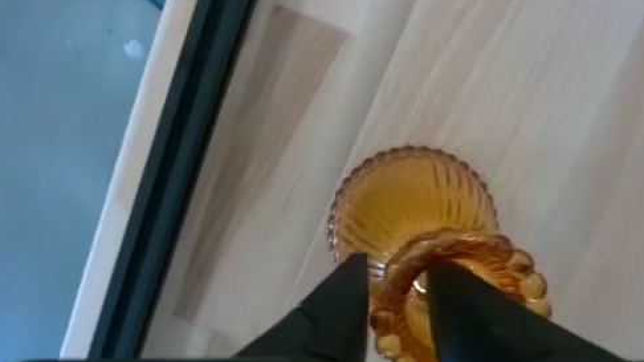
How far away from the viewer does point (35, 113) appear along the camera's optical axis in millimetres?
1111

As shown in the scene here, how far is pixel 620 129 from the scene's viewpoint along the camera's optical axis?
0.17 meters

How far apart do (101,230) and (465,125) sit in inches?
7.43

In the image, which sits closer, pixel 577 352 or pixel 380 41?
pixel 577 352

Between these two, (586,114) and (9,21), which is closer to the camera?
(586,114)

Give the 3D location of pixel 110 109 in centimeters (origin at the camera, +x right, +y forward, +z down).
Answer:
(-50.9, 109.1, -17.2)

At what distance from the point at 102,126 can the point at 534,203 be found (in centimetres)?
112.3

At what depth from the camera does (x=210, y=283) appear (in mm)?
233

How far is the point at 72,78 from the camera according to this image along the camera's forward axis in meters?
1.09

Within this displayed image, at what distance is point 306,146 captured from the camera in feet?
0.72

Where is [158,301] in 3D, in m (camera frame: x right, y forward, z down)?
(-0.088, 0.236, 0.065)

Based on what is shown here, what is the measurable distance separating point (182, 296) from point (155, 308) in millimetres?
16

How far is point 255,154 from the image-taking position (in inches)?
8.79

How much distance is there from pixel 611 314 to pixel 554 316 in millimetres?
25

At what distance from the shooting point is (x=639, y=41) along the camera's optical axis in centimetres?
16.1

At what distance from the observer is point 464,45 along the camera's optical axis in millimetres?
169

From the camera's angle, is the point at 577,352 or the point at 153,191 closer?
the point at 577,352

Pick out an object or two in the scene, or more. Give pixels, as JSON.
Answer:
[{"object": "amber candle stick holder", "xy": [412, 214]}]
